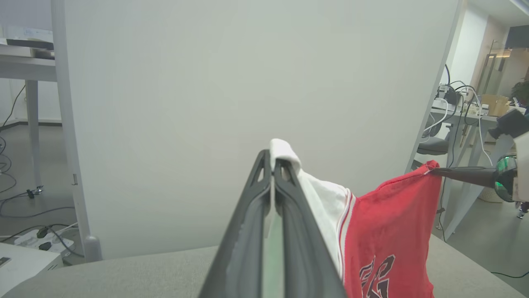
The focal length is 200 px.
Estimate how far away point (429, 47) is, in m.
0.703
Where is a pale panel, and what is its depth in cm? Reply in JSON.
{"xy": [248, 82], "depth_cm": 58.2}
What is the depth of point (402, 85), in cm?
72.3
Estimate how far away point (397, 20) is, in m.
0.641
